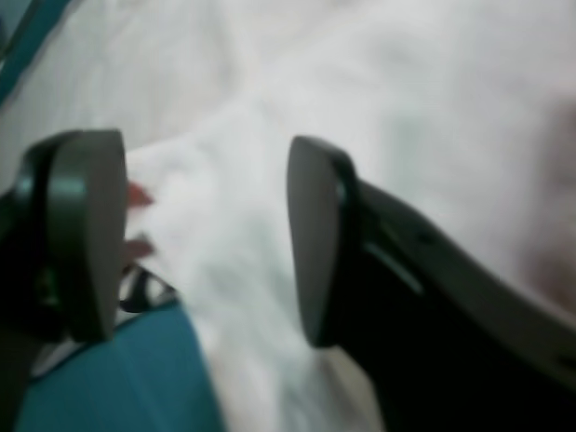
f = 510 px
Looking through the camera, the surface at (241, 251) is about 8.1 inches away.
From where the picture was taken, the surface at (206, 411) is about 8.0 inches away.
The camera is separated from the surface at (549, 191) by 5.1 inches.
